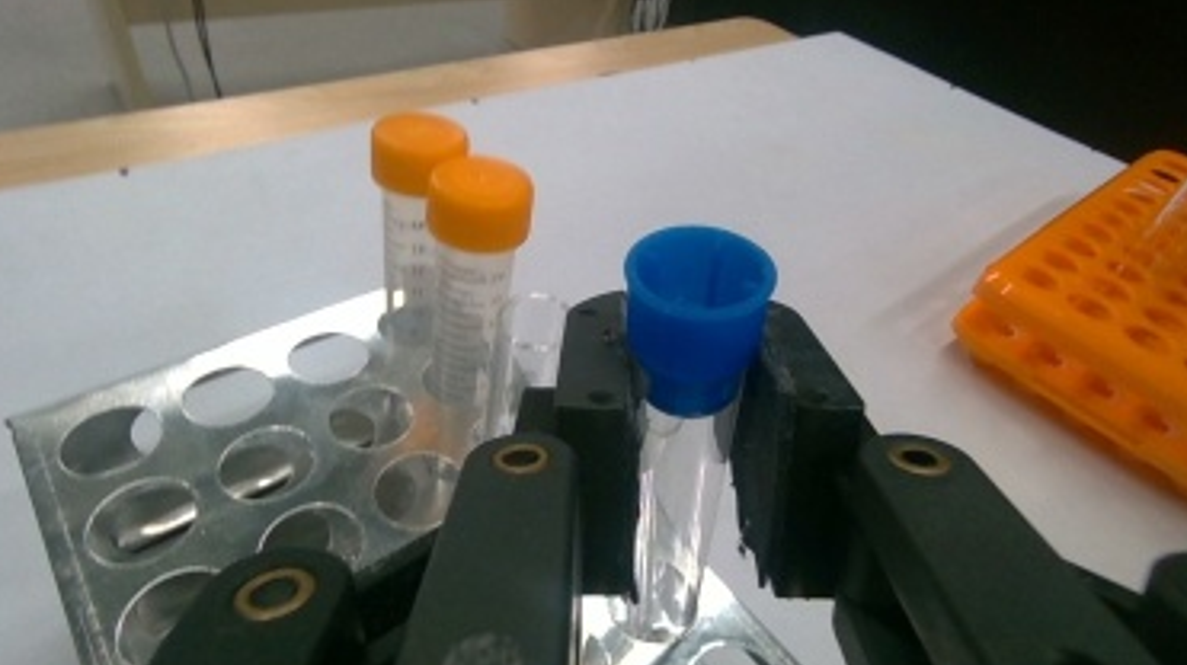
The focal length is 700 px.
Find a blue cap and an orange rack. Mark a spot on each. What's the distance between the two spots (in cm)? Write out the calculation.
Blue cap: pixel (695, 359), depth ≈ 8.9 cm
Orange rack: pixel (1124, 321), depth ≈ 27.6 cm
Gap in the image plane ≈ 19.7 cm
Depth gap = 27.6 - 8.9 = 18.7 cm
Straight-line distance = √(gap in the image plane² + depth gap²) = √(19.7² + 18.7²) = 27.2 cm
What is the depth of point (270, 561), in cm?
6.2
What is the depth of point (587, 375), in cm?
8.8
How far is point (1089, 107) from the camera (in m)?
1.02
